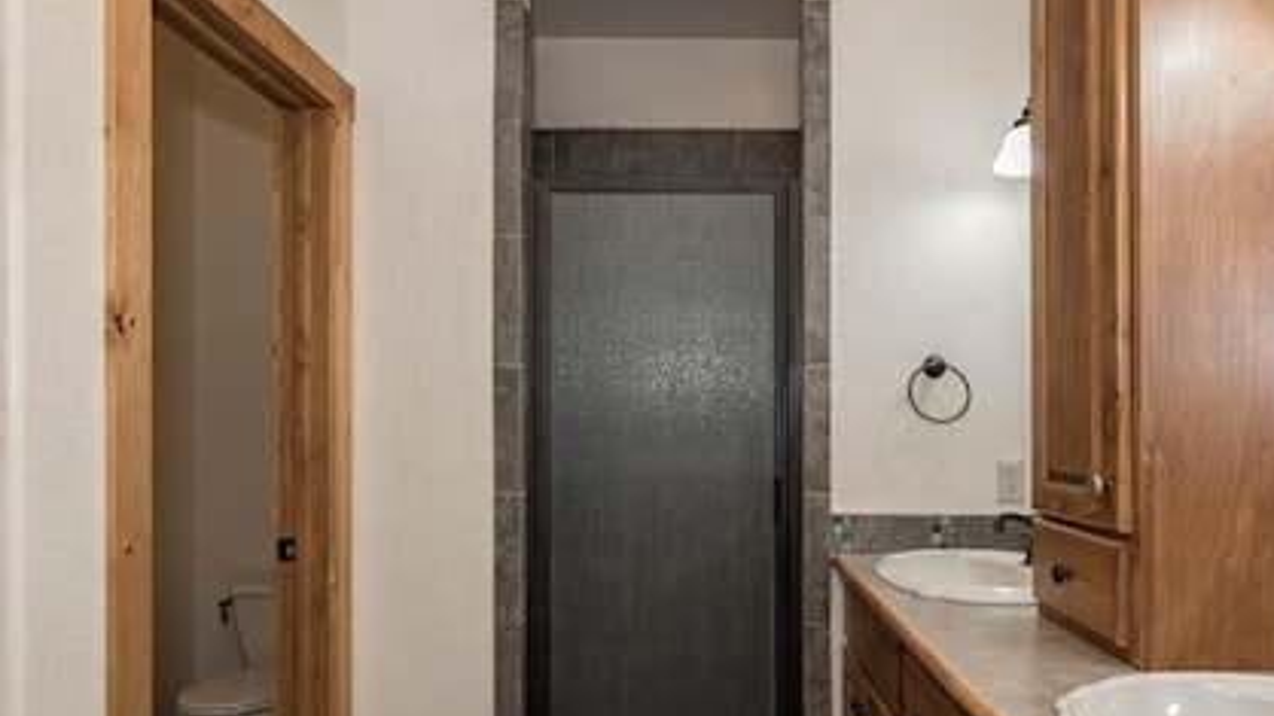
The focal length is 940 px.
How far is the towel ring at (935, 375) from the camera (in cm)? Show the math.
Edge pixels: (939, 354), (939, 425)
Actual size ≈ 19.6 cm
Size in pixels = 425 - 354 = 71 px
Distance from the camera = focal length · actual size / size in pixels = 940 · 19.6 / 71 = 259.5 cm
